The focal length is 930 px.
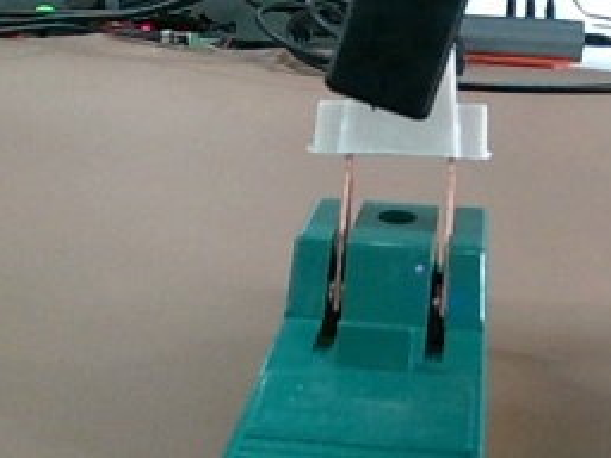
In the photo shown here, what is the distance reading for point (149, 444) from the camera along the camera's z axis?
0.217 metres

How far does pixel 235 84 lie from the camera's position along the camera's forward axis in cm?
57.0

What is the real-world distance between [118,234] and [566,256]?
159 millimetres

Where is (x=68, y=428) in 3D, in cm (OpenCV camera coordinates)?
(-5.4, 4.6, 22.4)

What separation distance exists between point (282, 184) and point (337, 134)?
194 mm

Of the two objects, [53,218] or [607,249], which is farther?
[53,218]

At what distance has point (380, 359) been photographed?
7.11 inches

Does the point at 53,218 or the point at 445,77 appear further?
the point at 53,218

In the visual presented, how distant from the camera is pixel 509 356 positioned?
0.251 meters

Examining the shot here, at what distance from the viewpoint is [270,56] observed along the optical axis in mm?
653

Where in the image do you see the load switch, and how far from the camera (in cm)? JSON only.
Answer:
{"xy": [373, 406], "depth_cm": 16.8}

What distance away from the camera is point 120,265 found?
0.312 m

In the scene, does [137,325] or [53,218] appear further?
[53,218]

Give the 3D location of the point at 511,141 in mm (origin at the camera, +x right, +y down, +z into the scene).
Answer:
(103, -44, 454)

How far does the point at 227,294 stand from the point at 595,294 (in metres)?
0.115

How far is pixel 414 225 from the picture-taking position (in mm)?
203

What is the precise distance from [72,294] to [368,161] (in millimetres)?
169

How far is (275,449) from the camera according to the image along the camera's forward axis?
0.157 m
